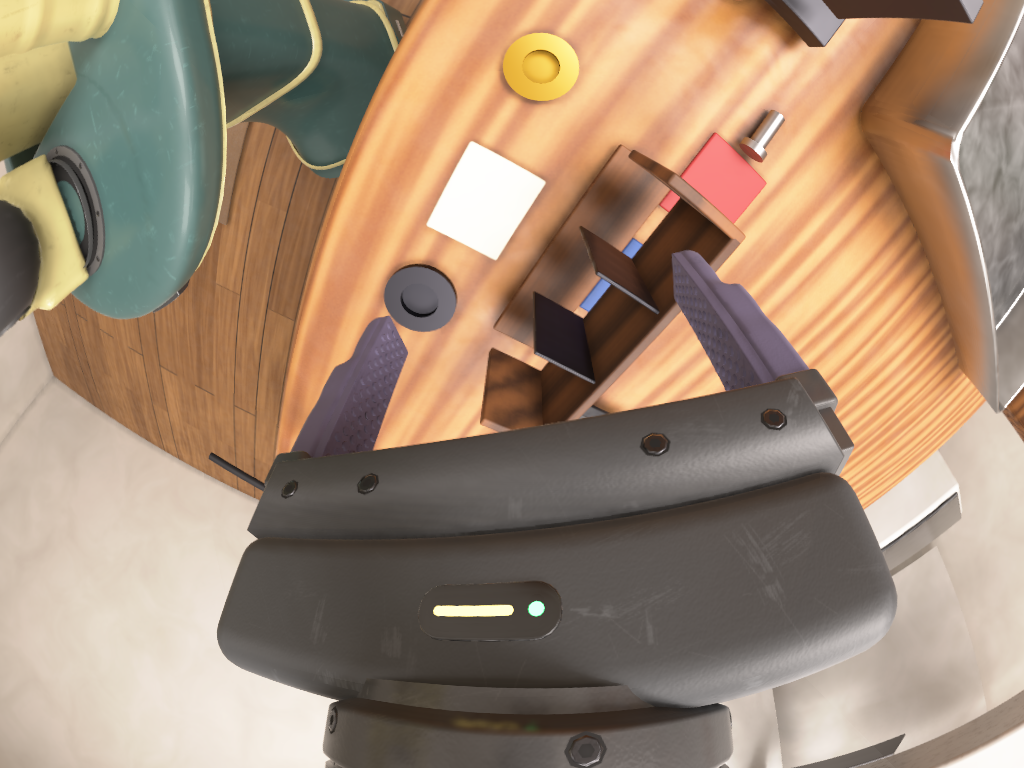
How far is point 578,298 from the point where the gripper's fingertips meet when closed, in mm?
242

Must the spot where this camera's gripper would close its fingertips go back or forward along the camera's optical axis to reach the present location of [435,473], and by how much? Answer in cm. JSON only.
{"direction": "back", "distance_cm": 8.3}

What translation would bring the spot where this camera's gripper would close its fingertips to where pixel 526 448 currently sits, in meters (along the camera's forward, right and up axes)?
(-0.084, -0.005, -0.041)

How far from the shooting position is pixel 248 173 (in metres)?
1.04

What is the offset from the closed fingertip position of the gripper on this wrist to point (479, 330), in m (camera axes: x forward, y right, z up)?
(0.272, -0.042, 0.026)

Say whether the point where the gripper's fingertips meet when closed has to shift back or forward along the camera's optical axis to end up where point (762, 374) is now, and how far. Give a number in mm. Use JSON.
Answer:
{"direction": "back", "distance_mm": 71}

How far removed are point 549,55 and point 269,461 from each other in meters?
2.52

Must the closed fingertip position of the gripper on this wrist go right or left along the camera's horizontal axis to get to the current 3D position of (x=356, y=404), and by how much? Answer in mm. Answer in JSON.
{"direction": "left", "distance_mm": 57}

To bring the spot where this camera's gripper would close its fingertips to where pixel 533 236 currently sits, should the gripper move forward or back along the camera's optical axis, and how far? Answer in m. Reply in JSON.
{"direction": "forward", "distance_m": 0.202}

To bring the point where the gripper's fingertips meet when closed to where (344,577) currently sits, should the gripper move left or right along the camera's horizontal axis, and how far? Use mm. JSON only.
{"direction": "left", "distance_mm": 33}

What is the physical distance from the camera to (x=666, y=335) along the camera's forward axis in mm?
416

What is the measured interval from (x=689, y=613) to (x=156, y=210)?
372mm

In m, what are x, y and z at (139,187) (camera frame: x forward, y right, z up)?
(0.184, -0.288, 0.152)

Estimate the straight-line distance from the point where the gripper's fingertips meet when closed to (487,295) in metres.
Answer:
0.25

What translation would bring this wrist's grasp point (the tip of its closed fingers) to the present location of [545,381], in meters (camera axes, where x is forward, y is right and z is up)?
(0.217, 0.024, -0.029)

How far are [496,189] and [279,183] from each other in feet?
3.95

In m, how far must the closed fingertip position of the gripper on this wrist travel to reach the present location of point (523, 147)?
0.22

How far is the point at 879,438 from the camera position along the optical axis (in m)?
0.53

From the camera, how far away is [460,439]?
7.1 cm

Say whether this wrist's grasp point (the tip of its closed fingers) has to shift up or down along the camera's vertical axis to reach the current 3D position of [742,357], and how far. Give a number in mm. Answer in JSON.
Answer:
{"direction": "down", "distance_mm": 24}
